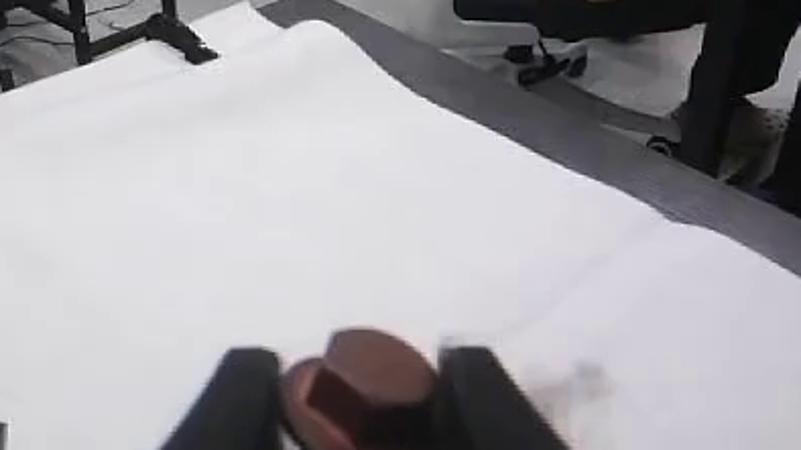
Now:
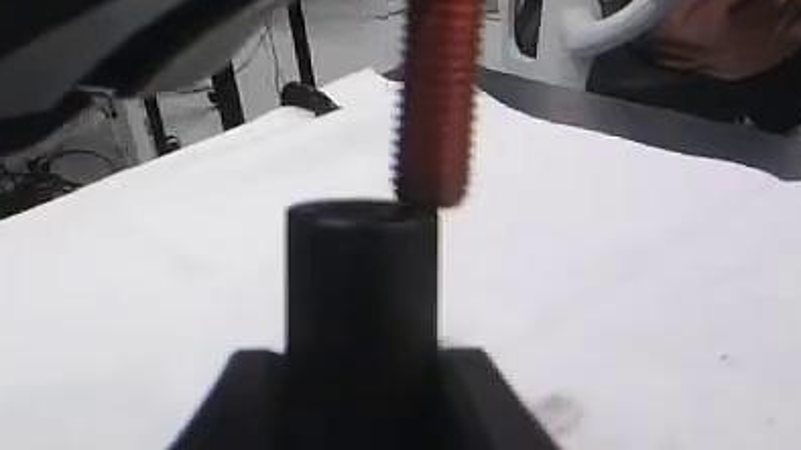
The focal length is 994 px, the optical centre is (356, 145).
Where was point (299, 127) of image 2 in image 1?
[173, 78]
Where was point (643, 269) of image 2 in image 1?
[526, 327]
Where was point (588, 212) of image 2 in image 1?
[472, 241]
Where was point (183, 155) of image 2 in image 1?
[33, 98]
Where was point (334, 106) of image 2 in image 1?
[212, 55]
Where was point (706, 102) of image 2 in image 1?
[567, 21]
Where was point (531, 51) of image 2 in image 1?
out of view
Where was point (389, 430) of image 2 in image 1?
moved
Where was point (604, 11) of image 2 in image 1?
out of view
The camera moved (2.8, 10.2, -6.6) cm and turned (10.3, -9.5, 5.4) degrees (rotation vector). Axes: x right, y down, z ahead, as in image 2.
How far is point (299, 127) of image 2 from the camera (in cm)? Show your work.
Match in image 1: (173, 78)
Lens distortion: small
With the camera's turn undone = (173, 78) rotated by (-10.3, 9.5, -5.4) degrees = (343, 267)
Disparity in y = 267 - 127 = 140 px
Pixels from centre = 267 - 145 = 122 px
Depth = (focal length × move down - pixels from centre × move ahead) / disparity = (994 × 10.2 - 122 × (-6.6)) / 140 = (10138.8 - (-805.2)) / 140 = 10944 / 140 = 78.2 cm
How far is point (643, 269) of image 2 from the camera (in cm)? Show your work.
Match in image 1: (526, 327)
Lens distortion: small
With the camera's turn undone = (526, 327) rotated by (-10.3, 9.5, -5.4) degrees = (743, 506)
Disparity in y = 506 - 269 = 237 px
Pixels from centre = 506 - 145 = 361 px
Depth = (focal length × move down - pixels from centre × move ahead) / disparity = (994 × 10.2 - 361 × (-6.6)) / 237 = (10138.8 - (-2382.6)) / 237 = 12521.4 / 237 = 52.8 cm
